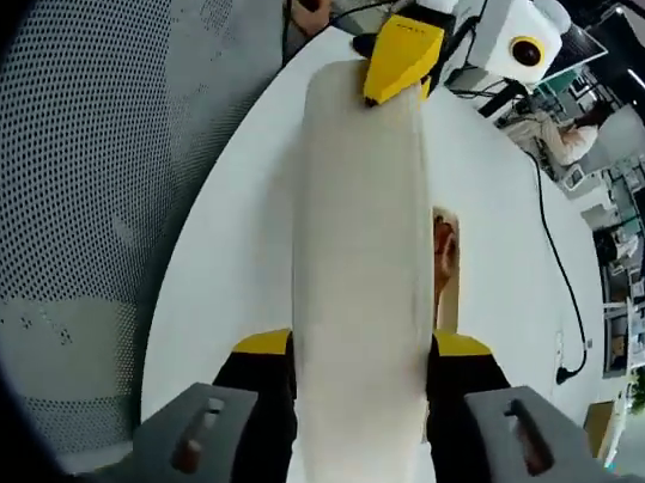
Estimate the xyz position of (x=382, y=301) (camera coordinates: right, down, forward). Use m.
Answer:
(0.023, 0.024, 0.097)

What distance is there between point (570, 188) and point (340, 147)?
2630 millimetres

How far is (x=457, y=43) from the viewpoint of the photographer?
0.112 metres

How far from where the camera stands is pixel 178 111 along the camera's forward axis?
164 mm

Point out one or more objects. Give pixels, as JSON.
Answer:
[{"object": "grey mesh chair", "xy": [80, 181]}]

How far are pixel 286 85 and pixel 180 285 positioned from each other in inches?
9.62

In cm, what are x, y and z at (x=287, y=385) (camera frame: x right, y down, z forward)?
(-1.3, 5.0, 7.8)

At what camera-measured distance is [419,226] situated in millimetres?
98

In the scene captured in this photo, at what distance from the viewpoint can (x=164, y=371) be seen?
0.140 meters

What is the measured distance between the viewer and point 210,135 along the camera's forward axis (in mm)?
214

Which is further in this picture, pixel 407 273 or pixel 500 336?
pixel 500 336

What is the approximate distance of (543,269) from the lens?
0.332 metres

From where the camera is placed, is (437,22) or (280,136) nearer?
(437,22)

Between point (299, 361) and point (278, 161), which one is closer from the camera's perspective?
point (299, 361)

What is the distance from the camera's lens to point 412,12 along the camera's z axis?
0.077m

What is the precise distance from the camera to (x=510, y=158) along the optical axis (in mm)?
413

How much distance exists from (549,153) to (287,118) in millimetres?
2539

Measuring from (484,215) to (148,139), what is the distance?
0.394 meters
